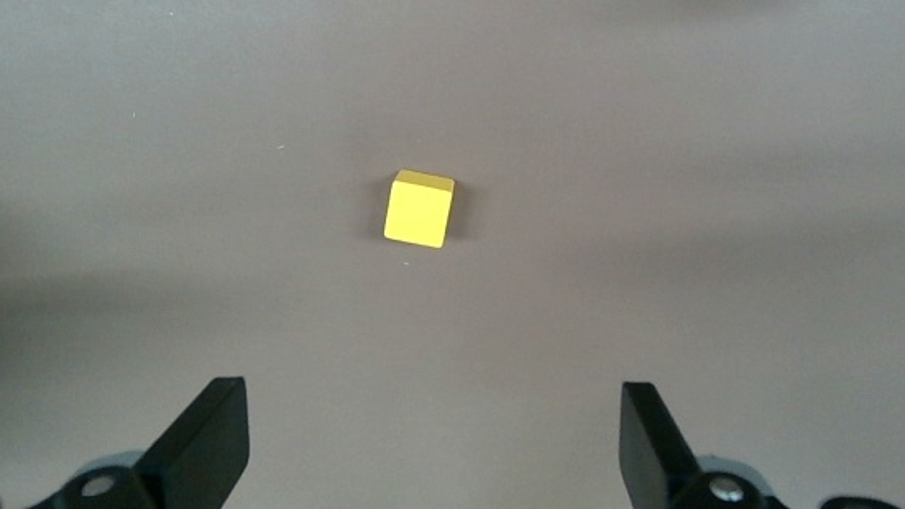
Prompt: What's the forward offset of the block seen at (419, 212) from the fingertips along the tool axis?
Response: 36.0 centimetres

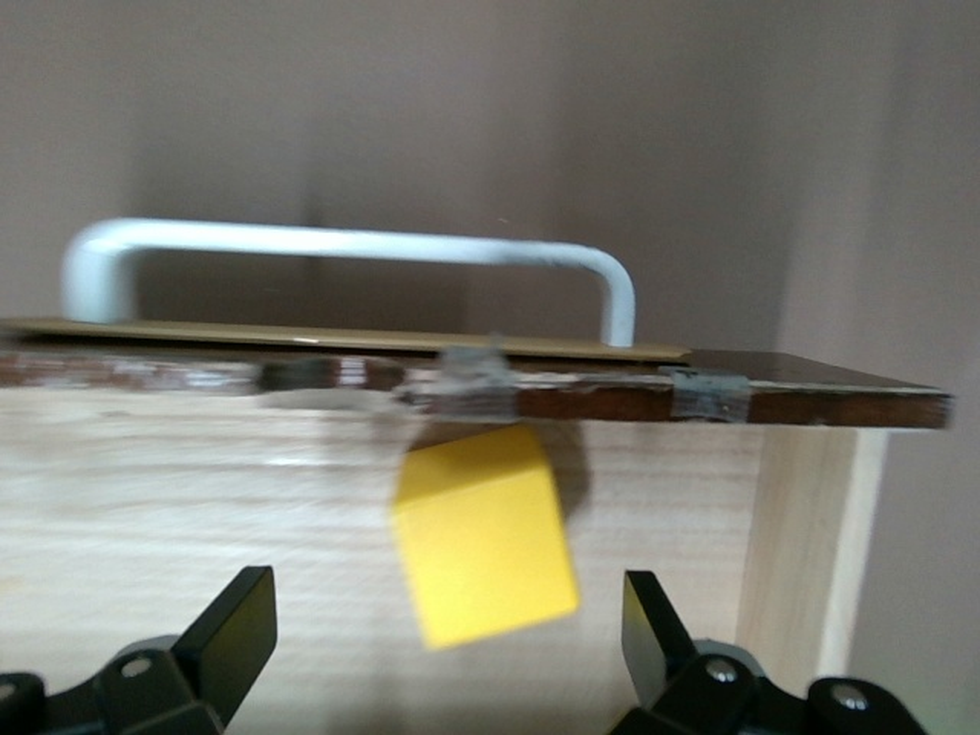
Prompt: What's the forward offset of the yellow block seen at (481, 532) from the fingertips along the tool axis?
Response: 2.6 centimetres

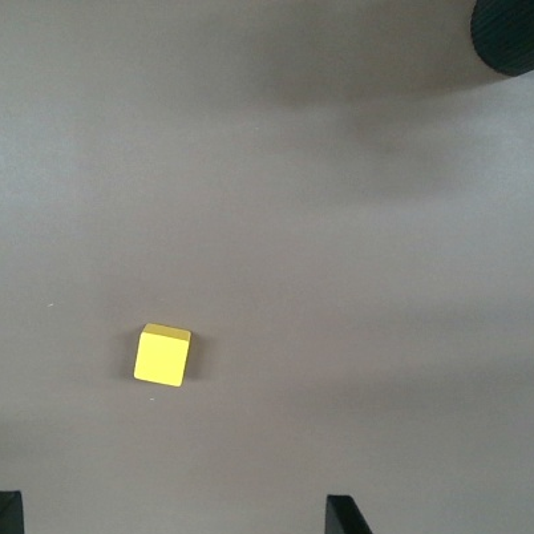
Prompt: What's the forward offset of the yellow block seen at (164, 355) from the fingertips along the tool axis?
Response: 36.1 centimetres

